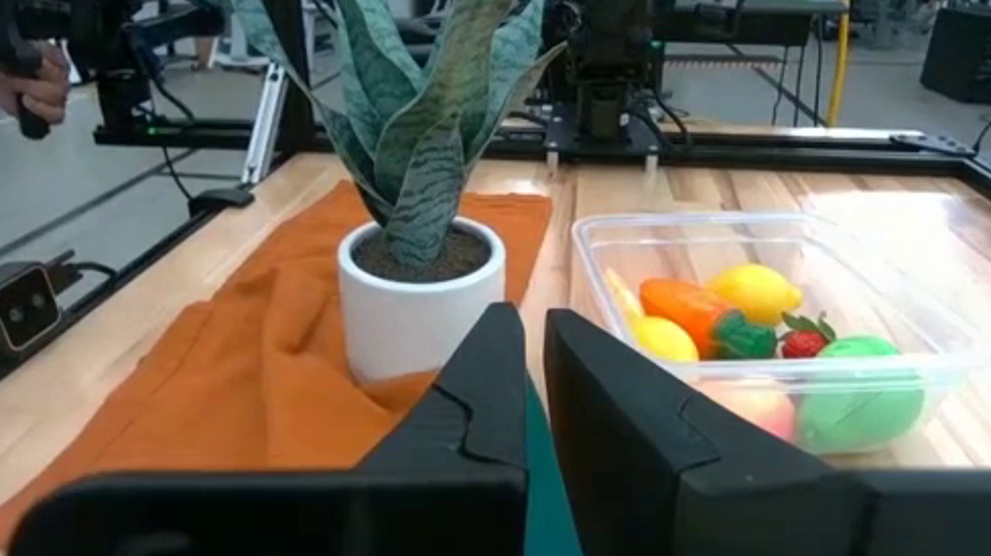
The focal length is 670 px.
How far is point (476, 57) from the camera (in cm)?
28.3
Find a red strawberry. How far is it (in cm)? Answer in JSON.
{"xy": [811, 335], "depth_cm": 35.7}
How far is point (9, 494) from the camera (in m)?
0.312
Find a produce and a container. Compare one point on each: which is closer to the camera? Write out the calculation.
Produce: pixel (752, 287), depth ≈ 39.8 cm
Container: pixel (841, 406), depth ≈ 28.6 cm
Depths: 28.6 < 39.8
Closer: container
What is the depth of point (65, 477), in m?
0.317
